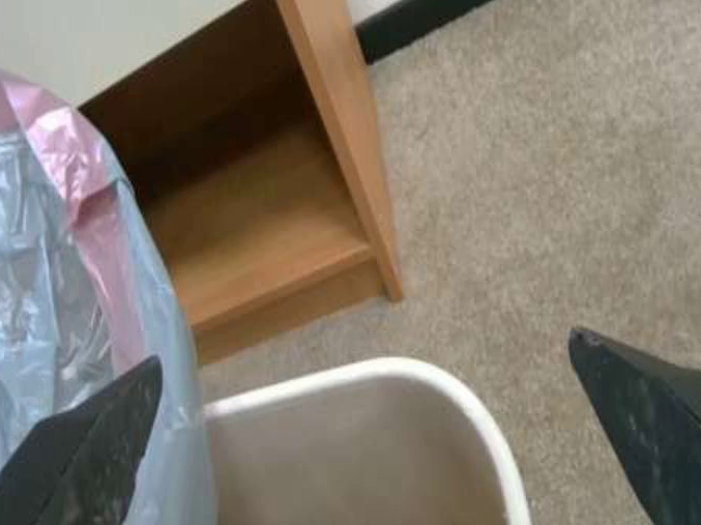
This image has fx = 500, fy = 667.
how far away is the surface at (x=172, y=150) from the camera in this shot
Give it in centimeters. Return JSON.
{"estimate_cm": 74.0}
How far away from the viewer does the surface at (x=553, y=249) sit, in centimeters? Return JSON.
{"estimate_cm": 50.0}
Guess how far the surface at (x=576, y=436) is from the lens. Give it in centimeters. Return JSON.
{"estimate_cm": 40.3}
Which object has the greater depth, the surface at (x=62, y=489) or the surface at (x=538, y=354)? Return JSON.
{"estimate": "surface at (x=538, y=354)"}
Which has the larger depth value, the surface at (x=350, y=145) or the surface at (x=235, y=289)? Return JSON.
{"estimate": "surface at (x=235, y=289)"}
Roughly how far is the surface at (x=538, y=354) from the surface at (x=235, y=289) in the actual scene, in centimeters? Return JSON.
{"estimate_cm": 31.2}
